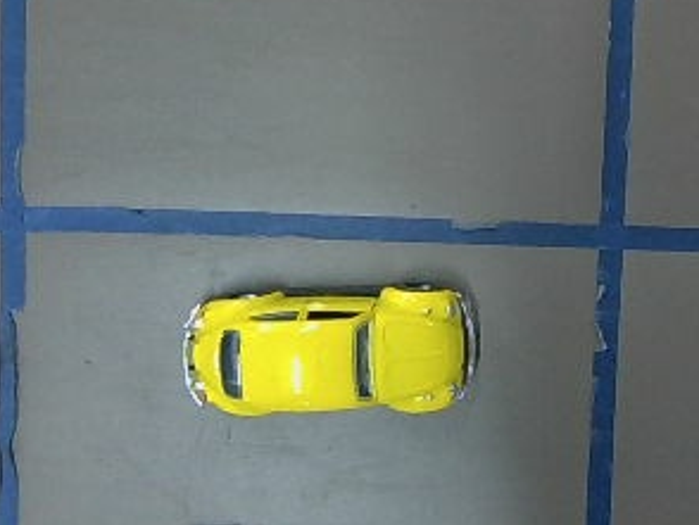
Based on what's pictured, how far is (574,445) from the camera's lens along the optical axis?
0.453m

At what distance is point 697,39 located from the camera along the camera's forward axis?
16.62 inches

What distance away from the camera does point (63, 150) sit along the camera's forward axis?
459mm

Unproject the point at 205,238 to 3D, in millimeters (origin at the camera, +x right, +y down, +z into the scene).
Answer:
(-58, -10, 458)

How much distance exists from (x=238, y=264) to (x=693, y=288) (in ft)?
0.607

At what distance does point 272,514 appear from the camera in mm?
472

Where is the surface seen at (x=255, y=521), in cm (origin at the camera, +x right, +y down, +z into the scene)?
(-3.7, 10.6, 47.4)

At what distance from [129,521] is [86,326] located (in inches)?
3.25

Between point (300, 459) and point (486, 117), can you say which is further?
point (300, 459)

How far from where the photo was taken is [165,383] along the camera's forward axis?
1.539 feet

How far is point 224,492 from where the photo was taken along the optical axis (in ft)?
1.553

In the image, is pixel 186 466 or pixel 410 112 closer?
pixel 410 112

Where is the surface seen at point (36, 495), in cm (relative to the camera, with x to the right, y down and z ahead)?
(-12.6, 9.4, 48.2)

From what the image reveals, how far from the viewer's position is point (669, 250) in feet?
1.431

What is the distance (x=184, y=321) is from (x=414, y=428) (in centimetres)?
10.4

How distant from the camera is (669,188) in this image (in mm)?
433

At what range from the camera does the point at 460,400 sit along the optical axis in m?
0.455

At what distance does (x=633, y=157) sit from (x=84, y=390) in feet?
0.797

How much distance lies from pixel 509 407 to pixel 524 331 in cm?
3.2

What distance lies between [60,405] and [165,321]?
5.5 cm

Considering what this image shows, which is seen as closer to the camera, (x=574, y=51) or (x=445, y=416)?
(x=574, y=51)
